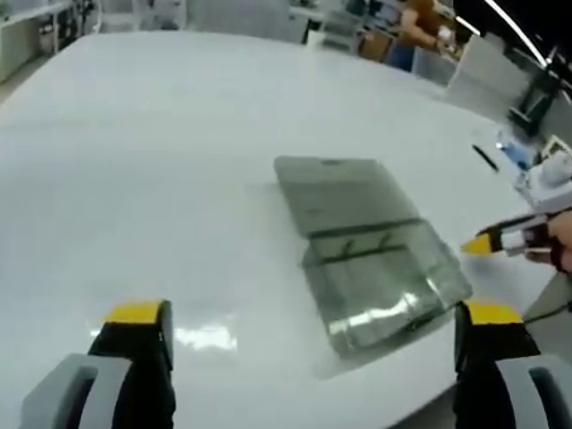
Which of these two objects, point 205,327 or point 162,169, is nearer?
point 205,327

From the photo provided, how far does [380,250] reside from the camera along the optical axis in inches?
12.27

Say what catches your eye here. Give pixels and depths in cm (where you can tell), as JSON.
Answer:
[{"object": "flat grey-tinted panel", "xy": [342, 193], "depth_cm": 33.1}, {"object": "person", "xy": [424, 17], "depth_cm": 111.7}, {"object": "clear dual guide fixture", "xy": [384, 285]}]

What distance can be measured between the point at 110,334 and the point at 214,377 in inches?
5.68

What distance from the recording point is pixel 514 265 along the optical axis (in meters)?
0.349

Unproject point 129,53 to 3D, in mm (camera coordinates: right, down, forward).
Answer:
(-480, -455, 587)

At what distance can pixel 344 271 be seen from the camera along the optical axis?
11.16 inches

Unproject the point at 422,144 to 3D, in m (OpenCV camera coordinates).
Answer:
(0.325, -0.164, 0.566)

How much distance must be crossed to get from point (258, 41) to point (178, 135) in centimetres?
75.2

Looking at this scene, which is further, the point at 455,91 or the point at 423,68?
the point at 423,68

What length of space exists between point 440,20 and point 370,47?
8.161 feet

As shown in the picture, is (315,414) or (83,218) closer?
(315,414)

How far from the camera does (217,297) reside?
23.5cm

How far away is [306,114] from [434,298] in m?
0.412

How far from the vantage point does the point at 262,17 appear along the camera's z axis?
0.974 meters

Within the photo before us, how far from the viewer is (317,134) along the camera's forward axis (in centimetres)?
46.8

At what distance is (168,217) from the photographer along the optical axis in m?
0.279

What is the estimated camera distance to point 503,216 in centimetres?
44.7
